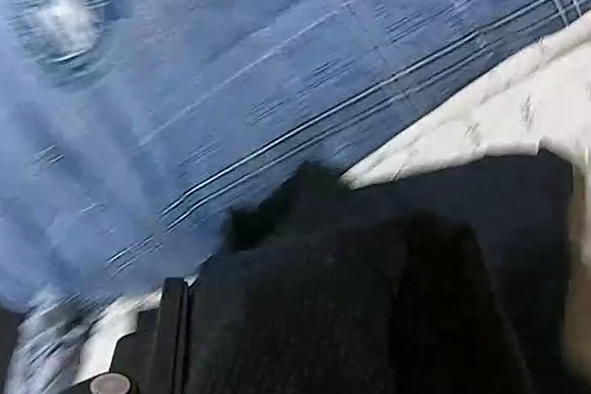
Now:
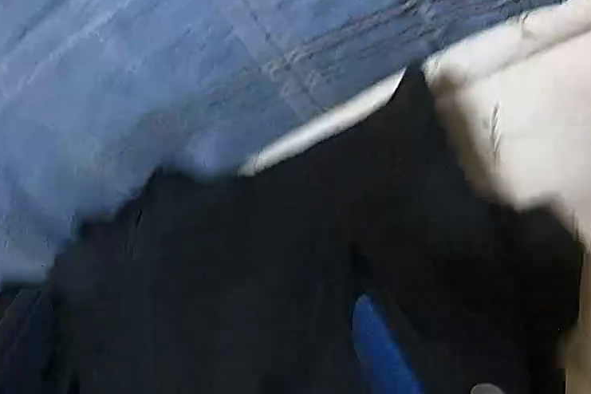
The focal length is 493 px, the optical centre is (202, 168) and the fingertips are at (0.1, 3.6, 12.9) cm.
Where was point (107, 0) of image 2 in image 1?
[280, 35]
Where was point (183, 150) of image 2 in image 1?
[321, 145]
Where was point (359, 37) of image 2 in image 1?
[440, 59]
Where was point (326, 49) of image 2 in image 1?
[420, 67]
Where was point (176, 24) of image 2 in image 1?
[325, 52]
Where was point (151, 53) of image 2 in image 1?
[307, 72]
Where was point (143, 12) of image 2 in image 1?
[304, 43]
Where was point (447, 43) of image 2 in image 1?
[496, 62]
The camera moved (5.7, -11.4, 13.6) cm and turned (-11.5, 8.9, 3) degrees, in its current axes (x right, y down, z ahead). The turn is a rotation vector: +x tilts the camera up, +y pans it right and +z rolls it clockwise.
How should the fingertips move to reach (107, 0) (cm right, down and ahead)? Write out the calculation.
In image 1: (280, 35)
Lens distortion: too large to triangulate
Estimated depth ≈ 31.0 cm
Right of the camera ≈ -6.4 cm
Down from the camera ≈ -11.2 cm
From the fingertips = (right, down, depth) − fingertips = (-6.4, -11.2, 31.0) − (0.1, 3.6, 12.9) = (-6.5, -14.8, 18.1) cm
Would the fingertips close on that exact spot? no
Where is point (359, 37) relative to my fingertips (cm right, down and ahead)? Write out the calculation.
In image 1: (440, 59)
Lens distortion: too large to triangulate
Estimated depth ≈ 27.7 cm
Right of the camera ≈ 9.4 cm
Down from the camera ≈ -7.9 cm
From the fingertips = (right, down, depth) − fingertips = (9.4, -7.9, 27.7) − (0.1, 3.6, 12.9) = (9.3, -11.5, 14.8) cm
Would the fingertips close on that exact spot? no
